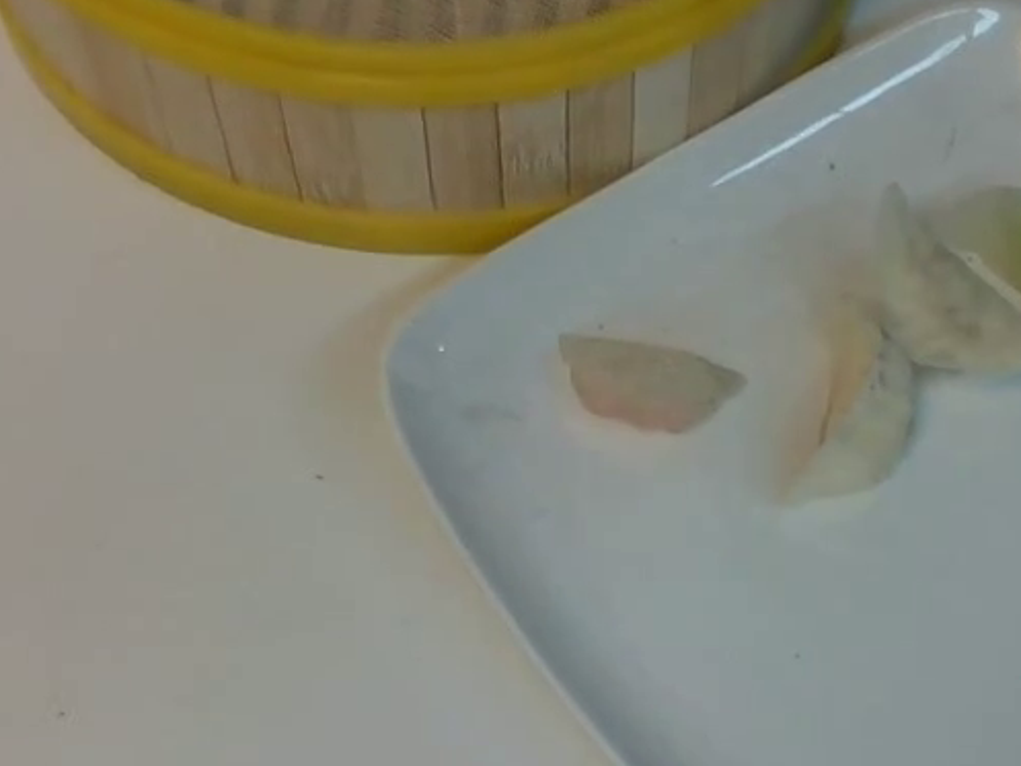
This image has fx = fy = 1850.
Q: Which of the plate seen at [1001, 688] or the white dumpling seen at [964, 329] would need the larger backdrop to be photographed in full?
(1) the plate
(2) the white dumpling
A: 1
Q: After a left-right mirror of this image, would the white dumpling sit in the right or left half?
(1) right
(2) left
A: 2
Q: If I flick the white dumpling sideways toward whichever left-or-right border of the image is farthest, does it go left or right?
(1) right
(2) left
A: 2
